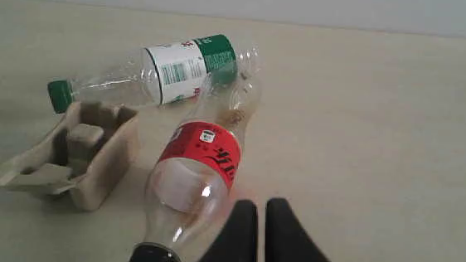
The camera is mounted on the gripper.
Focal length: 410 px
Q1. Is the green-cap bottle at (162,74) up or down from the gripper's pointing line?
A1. down

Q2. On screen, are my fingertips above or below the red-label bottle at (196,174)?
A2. below

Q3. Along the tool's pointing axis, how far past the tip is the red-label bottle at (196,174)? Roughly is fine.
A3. 16 centimeters

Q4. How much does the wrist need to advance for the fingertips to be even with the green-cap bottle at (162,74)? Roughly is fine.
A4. 31 centimeters

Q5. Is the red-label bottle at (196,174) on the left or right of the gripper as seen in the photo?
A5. left

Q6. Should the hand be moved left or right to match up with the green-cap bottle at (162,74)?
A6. left

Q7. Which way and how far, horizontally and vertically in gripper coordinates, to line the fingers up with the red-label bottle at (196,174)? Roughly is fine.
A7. left by 5 centimeters; down by 7 centimeters

